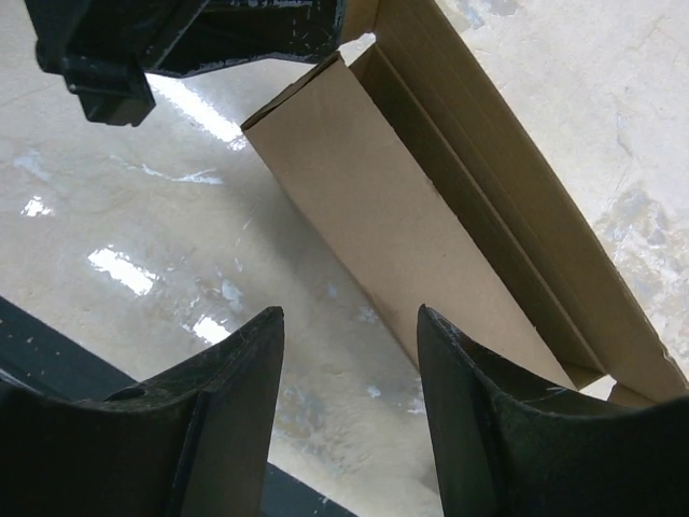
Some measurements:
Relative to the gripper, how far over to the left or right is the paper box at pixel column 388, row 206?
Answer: right: 1.5 centimetres
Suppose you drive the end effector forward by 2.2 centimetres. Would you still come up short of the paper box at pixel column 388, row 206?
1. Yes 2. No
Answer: 1
